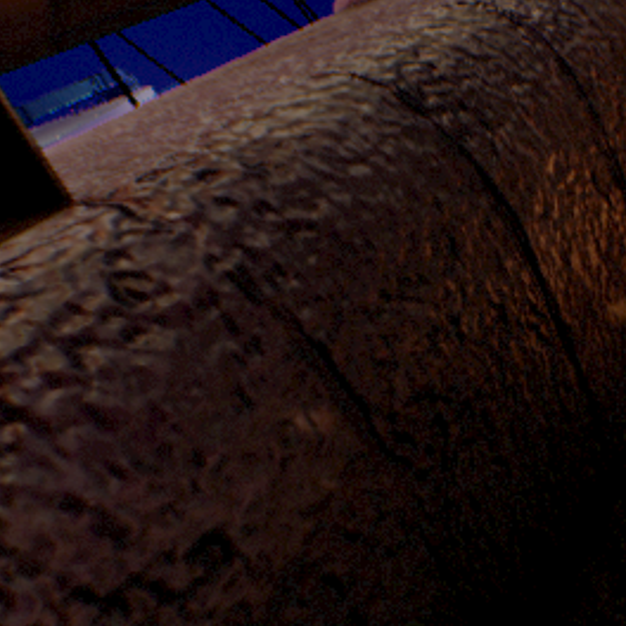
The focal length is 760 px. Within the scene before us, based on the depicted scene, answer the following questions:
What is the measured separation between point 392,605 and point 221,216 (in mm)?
464

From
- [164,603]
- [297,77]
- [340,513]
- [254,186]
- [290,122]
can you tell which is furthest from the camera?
[297,77]

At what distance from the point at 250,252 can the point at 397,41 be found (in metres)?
0.57

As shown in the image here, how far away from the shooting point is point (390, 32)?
1.33 meters

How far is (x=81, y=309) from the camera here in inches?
29.5

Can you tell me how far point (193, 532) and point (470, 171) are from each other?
2.05ft

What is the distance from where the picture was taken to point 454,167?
1.05m

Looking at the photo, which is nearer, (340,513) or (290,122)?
(340,513)

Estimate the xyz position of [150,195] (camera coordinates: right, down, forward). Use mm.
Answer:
(-159, -122, 880)

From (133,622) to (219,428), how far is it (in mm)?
179

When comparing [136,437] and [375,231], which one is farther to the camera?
[375,231]

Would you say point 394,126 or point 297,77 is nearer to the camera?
point 394,126

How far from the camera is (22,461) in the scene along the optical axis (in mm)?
659

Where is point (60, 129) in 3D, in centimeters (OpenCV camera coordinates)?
(-573, -437, 2060)

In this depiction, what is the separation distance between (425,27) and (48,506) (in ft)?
3.15

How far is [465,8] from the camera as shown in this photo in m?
1.32

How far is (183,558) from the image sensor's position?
2.26 feet

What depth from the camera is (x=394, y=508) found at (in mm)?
848

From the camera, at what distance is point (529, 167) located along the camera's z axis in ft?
3.77

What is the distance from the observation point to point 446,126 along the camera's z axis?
108cm

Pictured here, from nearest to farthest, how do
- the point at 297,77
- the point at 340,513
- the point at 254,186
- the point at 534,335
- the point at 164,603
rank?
the point at 164,603
the point at 340,513
the point at 254,186
the point at 534,335
the point at 297,77

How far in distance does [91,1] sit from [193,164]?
0.30 m

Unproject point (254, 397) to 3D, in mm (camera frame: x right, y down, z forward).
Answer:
(-49, 84, 772)
